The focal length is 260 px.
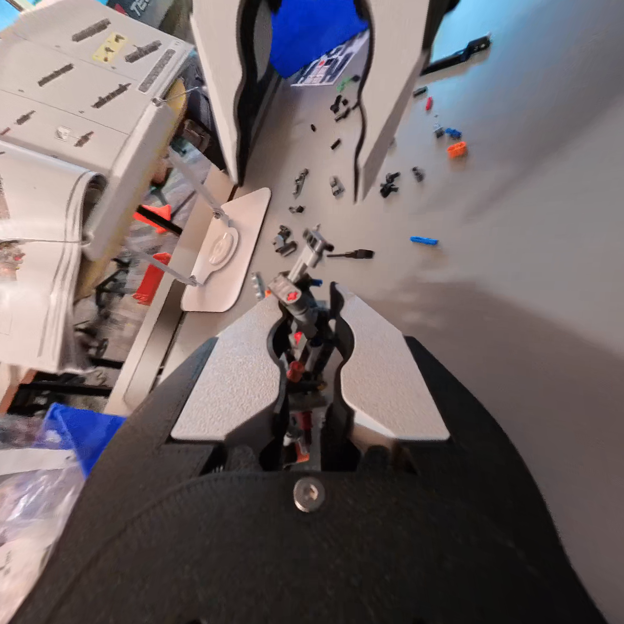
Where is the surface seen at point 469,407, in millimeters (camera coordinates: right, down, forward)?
(42, 25, 69)

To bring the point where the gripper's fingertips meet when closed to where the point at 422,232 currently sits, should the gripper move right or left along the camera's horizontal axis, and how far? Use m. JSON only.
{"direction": "right", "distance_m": 0.104}

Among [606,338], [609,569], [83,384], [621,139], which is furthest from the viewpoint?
[83,384]

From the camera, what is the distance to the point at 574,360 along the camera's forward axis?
157 mm

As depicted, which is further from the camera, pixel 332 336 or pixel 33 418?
pixel 33 418

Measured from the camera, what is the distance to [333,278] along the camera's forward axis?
29.2 centimetres

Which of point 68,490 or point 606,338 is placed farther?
point 68,490

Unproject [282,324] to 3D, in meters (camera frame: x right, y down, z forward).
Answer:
(-0.011, 0.005, 0.102)

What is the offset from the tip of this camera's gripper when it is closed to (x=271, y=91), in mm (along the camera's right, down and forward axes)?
(-91, -481, 438)

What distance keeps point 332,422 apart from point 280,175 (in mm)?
401

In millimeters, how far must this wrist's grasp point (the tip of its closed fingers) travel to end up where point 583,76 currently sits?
283

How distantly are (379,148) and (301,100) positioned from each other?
486mm

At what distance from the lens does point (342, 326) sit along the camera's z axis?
0.10m

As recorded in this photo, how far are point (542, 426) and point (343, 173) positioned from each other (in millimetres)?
329

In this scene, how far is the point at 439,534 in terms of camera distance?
4.4 centimetres

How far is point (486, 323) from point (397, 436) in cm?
16.9

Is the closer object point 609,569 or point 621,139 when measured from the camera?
point 609,569

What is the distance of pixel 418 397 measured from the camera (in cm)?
7.2

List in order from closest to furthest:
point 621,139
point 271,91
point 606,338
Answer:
1. point 606,338
2. point 621,139
3. point 271,91

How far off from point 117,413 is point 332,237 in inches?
20.19

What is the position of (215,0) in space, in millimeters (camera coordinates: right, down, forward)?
(-37, -119, 100)

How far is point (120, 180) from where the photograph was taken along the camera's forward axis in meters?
0.29

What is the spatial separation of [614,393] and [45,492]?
48.6 cm

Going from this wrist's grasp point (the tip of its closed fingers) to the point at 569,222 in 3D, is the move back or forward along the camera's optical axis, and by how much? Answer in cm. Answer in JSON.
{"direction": "forward", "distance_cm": 3.0}

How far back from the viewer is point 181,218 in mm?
2943

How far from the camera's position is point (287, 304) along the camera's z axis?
108mm

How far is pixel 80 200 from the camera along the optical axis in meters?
0.27
